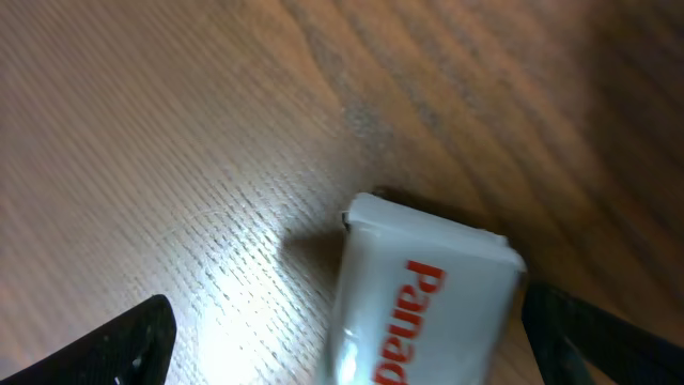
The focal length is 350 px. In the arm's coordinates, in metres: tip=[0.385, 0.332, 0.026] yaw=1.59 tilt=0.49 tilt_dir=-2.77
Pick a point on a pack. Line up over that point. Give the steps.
Pack: pixel (429, 294)
Where the gripper would land: (341, 313)
Error right in the picture ≈ 0.025 m
Error up in the picture ≈ 0.008 m
Picture right, in the arm's axes = (cos(yaw), sin(yaw)) = (cos(1.59), sin(1.59)) = (-0.019, 1.000)
Picture up, in the arm's axes = (-sin(yaw), cos(yaw)) = (-1.000, -0.019)
Move = error right × picture right + error up × picture up = 0.025 × (-0.019, 1.000) + 0.008 × (-1.000, -0.019) = (-0.008, 0.025) m
Goal = tip + move = (0.385, 0.332) + (-0.008, 0.025) = (0.377, 0.357) m
Distance to move = √((-0.008)² + 0.025²) = 0.026 m
Lined up before the move (within 0.02 m)? 0.026 ≥ 0.02, so no
